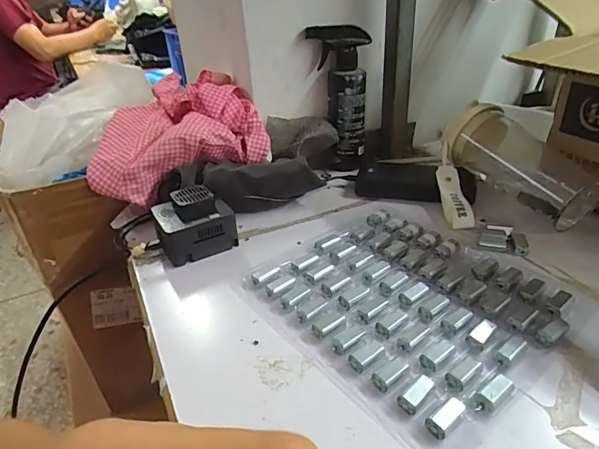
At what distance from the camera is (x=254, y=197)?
54.3cm

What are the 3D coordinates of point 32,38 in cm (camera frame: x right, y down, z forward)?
(-103.0, -71.9, 167.7)

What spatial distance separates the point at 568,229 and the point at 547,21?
1.448ft

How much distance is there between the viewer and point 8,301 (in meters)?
1.552

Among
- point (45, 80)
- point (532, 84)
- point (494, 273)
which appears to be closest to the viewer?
point (494, 273)

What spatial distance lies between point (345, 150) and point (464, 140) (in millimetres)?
175

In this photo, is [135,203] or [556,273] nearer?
[556,273]

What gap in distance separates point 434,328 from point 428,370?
44mm

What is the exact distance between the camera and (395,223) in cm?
50.4

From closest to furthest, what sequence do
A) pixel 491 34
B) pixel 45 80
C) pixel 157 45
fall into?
pixel 491 34, pixel 157 45, pixel 45 80

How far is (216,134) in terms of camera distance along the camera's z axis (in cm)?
56.1

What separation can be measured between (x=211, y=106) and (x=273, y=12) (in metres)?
0.153

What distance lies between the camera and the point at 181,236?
0.455 metres

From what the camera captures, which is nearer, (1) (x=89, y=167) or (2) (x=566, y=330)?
(2) (x=566, y=330)

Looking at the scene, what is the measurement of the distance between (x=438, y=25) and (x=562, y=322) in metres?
0.540

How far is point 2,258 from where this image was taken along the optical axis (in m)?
1.743

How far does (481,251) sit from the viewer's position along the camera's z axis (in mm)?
458

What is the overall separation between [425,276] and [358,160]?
291mm

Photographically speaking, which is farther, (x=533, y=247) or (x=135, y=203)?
(x=135, y=203)

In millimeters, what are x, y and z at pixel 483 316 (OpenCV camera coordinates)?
(160, 80, 373)

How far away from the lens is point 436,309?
1.247 ft

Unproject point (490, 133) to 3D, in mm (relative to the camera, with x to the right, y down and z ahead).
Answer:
(245, -117, 553)

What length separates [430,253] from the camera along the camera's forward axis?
0.454 m
